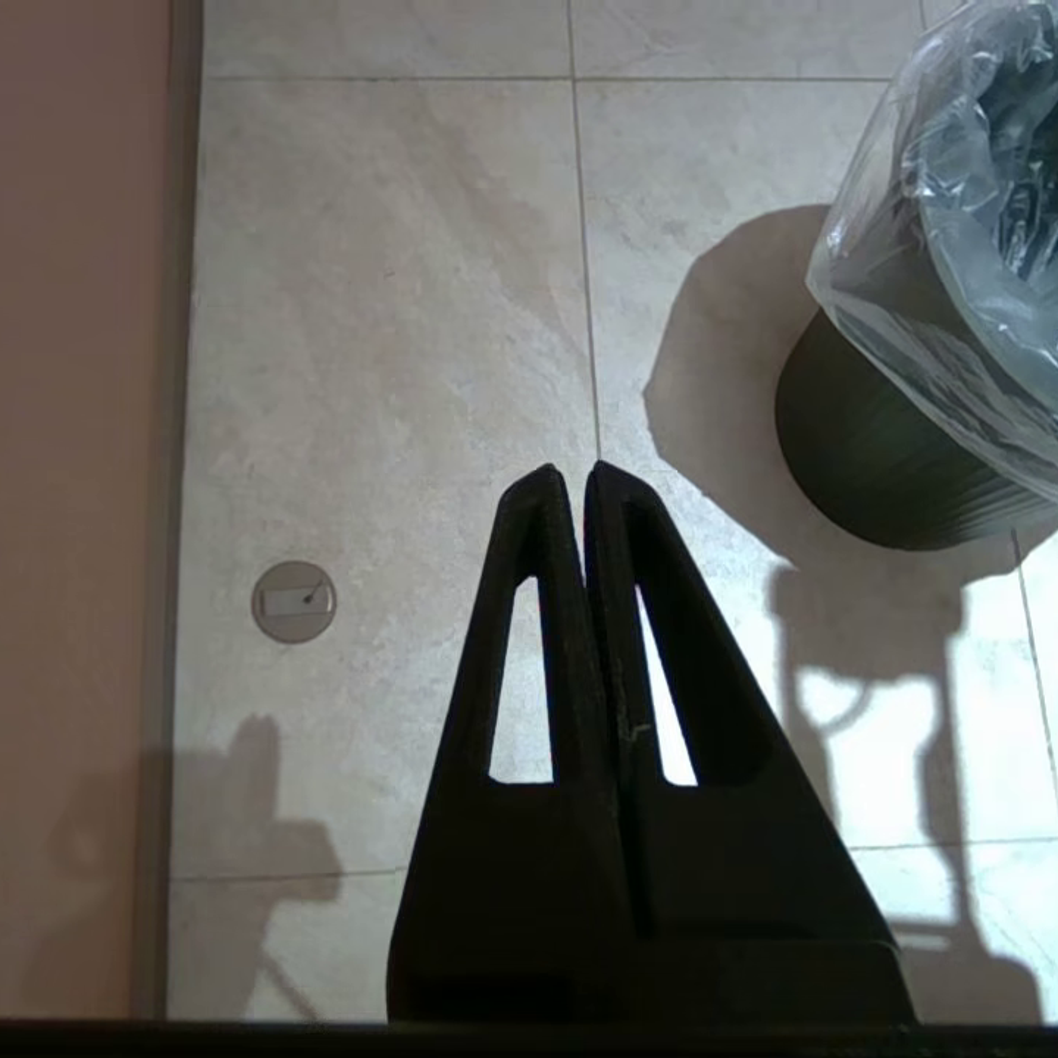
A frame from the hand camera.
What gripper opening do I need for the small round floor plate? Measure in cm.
I'd put it at 5.7 centimeters.
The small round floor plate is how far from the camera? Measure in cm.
About 66.2 centimeters from the camera.
